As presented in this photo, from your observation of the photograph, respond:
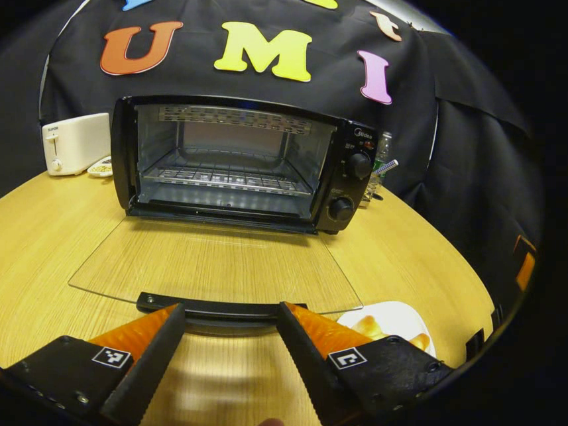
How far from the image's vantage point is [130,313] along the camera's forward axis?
12.1 cm

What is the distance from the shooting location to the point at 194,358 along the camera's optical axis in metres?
0.109

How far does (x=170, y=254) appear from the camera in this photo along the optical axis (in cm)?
19.9

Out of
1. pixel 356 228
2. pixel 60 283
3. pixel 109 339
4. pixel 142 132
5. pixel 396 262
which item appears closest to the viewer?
pixel 109 339

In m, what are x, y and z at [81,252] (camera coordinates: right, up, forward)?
(-0.220, -0.050, 0.151)

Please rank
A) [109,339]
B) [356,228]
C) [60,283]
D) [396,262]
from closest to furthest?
[109,339], [60,283], [396,262], [356,228]

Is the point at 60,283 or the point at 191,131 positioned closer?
the point at 60,283

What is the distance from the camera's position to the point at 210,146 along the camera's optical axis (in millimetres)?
394

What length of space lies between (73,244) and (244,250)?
215 mm

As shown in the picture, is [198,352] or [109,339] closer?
[109,339]

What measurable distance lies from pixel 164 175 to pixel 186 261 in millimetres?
136

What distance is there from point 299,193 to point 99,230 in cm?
26.9

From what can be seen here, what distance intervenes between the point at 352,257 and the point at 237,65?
66.3 cm

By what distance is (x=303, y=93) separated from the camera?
598 mm

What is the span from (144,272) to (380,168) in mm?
455

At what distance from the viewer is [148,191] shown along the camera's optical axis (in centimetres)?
23.2

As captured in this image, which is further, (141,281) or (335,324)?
(141,281)

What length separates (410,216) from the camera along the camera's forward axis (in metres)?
0.488

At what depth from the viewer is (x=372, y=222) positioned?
392 millimetres

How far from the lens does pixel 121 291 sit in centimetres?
13.5

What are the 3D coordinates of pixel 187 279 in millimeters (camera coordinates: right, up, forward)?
(-89, -73, 177)

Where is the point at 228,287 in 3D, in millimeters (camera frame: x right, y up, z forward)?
(-49, -80, 184)

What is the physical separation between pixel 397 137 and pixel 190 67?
82.1 centimetres
